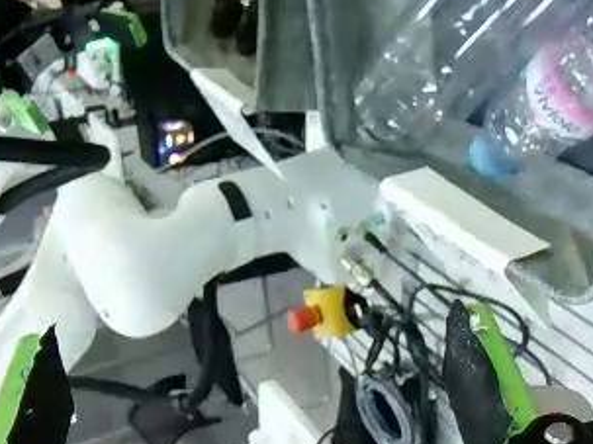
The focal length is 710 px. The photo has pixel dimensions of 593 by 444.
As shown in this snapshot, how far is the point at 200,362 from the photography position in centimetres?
308.4

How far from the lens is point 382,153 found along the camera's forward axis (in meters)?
0.538

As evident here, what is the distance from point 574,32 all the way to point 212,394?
3.064 meters

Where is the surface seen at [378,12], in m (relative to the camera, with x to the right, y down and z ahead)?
(0.065, -0.160, 0.528)

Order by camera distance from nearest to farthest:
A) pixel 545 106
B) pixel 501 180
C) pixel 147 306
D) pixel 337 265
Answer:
pixel 545 106, pixel 501 180, pixel 147 306, pixel 337 265

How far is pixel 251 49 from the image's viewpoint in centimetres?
73.4

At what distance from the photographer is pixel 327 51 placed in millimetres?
527

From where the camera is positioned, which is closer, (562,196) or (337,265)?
(562,196)

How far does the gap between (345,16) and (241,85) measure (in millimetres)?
178

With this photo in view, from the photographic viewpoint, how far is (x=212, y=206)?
851mm

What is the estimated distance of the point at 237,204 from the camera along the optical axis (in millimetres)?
867

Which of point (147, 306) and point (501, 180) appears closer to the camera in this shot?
point (501, 180)

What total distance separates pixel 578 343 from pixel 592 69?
0.379 meters

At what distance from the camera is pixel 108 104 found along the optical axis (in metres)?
1.949

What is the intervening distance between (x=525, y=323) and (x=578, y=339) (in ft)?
0.254

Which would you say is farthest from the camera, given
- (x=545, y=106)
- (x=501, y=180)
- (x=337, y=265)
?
(x=337, y=265)

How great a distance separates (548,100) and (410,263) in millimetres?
489

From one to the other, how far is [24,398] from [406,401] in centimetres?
90.0

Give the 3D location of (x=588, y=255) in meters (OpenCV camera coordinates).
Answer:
(0.170, 0.021, 0.392)

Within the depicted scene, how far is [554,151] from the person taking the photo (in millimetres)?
417

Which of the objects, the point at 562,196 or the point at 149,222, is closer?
the point at 562,196

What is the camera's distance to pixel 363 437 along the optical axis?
108.8 cm

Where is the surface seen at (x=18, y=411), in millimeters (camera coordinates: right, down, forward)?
(-48, 34, 114)
